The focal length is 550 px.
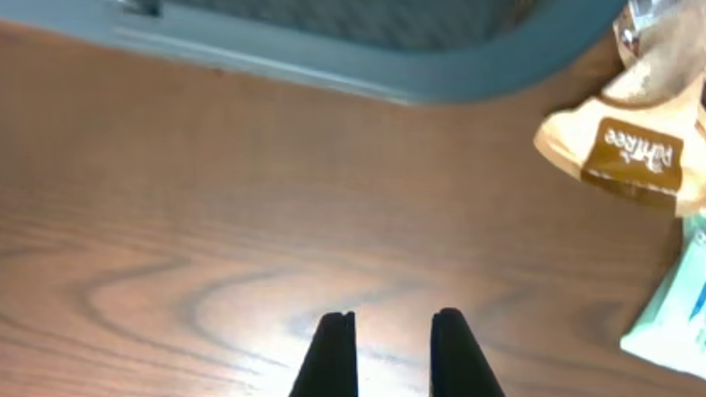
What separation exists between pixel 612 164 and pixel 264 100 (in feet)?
0.93

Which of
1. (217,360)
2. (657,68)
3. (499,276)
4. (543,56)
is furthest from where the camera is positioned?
(217,360)

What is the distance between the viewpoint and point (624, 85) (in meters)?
0.38

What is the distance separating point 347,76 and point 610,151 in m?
0.28

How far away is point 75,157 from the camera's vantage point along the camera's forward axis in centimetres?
50.0

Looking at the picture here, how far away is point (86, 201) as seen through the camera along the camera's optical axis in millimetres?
497

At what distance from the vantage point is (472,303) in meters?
0.44

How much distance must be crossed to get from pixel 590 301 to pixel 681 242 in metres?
0.09

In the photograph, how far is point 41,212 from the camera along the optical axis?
0.50m

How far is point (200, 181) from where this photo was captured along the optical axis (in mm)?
480

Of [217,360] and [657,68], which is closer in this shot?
[657,68]

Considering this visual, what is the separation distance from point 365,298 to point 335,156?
119 mm

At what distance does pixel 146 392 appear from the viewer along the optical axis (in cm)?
48.5

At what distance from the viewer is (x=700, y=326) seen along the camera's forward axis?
37.3cm

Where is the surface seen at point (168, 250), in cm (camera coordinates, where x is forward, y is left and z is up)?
(48.4, 15.5, -4.3)

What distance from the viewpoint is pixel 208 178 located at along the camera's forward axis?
0.48 metres

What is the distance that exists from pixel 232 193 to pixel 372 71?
0.32 meters

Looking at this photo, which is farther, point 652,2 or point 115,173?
point 115,173

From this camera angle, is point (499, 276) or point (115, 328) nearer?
point (499, 276)

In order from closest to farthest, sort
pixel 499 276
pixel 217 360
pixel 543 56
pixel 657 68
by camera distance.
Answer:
pixel 543 56, pixel 657 68, pixel 499 276, pixel 217 360

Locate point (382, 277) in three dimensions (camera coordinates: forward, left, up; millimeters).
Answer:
(453, -25, -64)

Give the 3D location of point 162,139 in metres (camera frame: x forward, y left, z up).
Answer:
(0.487, 0.163, 0.052)

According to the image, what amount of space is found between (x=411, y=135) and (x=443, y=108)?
3.5 centimetres
